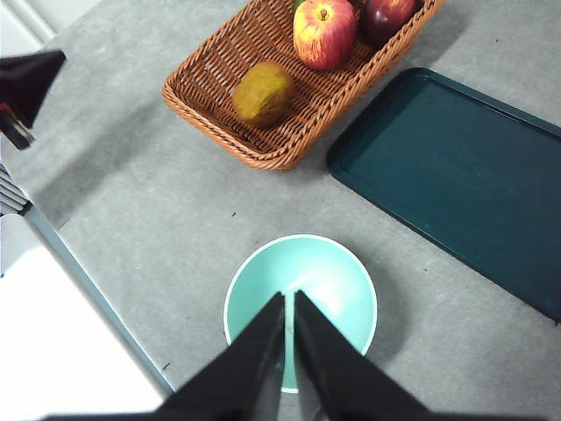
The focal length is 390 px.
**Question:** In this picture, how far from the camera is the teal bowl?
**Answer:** 34.8cm

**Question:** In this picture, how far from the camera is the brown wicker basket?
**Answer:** 48.2cm

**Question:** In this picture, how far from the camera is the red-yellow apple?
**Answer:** 40.8cm

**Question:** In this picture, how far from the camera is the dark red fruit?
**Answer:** 41.4cm

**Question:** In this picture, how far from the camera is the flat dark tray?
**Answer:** 37.8cm

